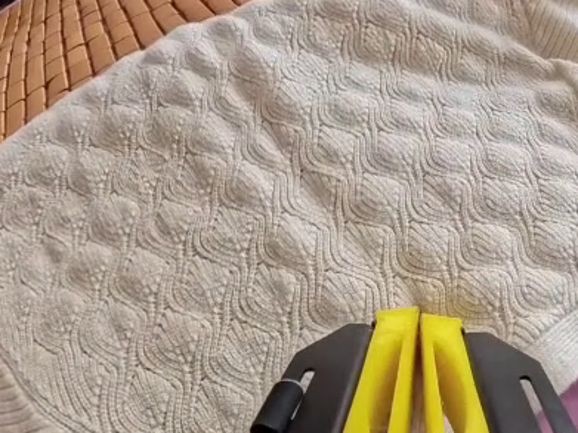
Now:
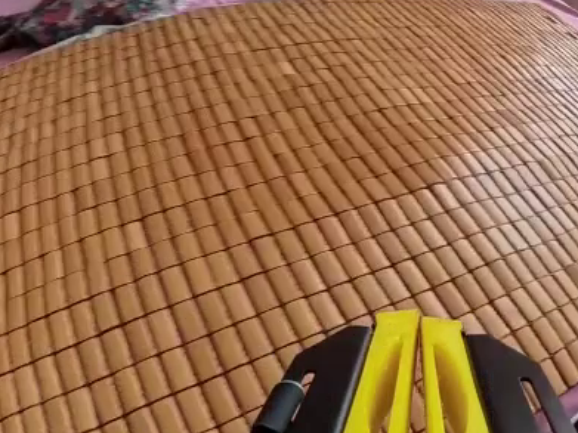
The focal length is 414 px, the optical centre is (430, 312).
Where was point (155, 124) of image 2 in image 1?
[144, 1]
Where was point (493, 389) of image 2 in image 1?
on the gripper
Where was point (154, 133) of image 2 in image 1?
[143, 7]
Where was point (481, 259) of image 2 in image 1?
out of view
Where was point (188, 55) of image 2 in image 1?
out of view
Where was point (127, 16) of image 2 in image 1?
out of view
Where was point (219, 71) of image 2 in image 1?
out of view
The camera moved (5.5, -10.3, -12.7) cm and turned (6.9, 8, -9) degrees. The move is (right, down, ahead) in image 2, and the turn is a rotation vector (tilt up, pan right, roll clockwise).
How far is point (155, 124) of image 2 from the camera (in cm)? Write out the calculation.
In image 1: (144, 1)
Lens distortion: too large to triangulate
Depth ≈ 42.9 cm
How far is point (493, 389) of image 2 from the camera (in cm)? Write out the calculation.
In image 1: it moves with the camera, so can't triangulate
Depth ≈ 9.5 cm
